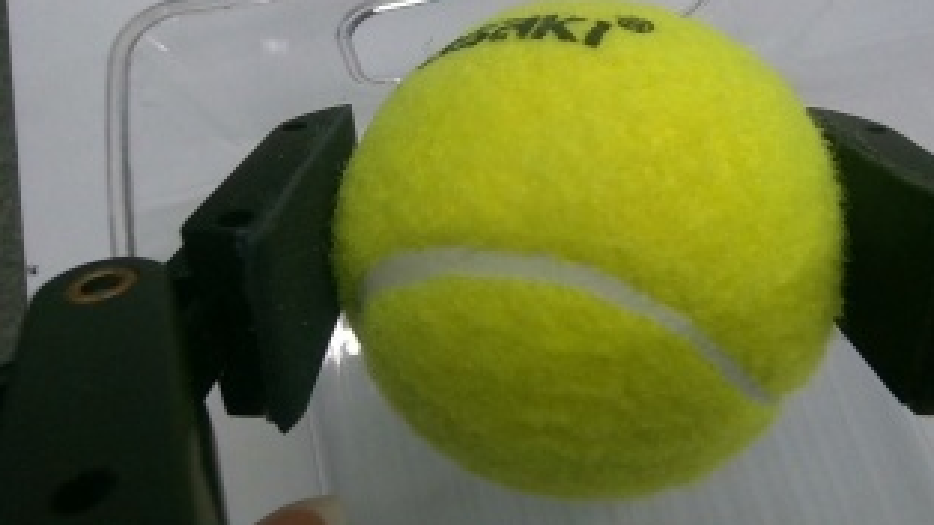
| width across the tennis ball | 6.8 centimetres. |
| the tennis ball depth | 7.0 centimetres. |
